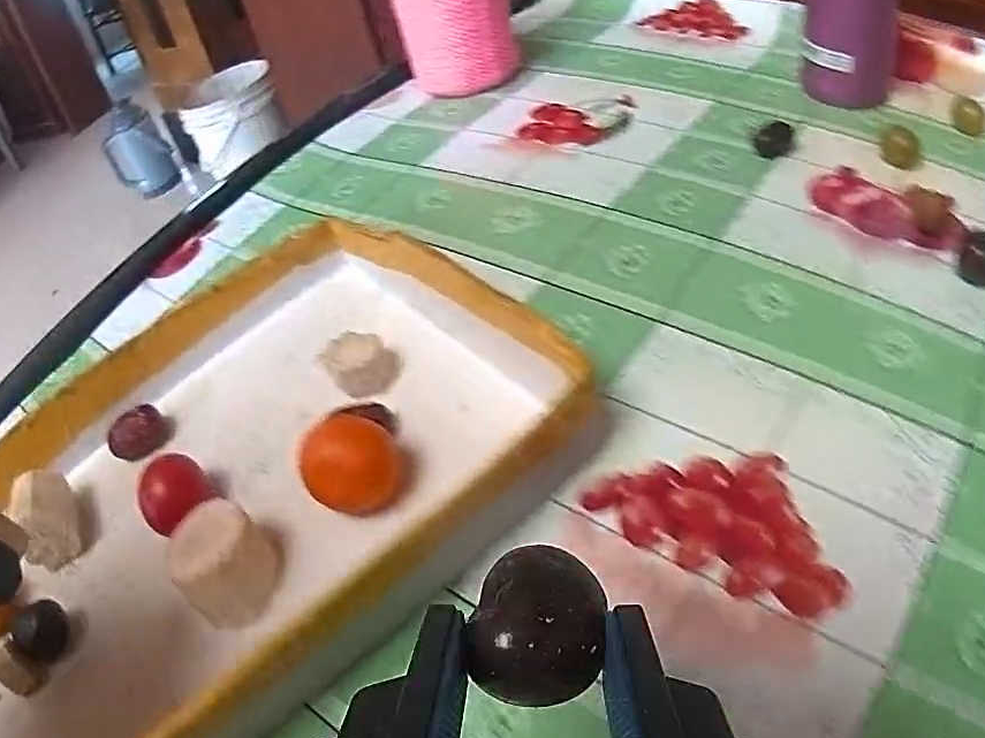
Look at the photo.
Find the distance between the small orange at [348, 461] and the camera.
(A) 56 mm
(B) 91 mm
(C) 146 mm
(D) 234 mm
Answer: D
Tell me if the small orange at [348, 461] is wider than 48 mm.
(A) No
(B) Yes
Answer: A
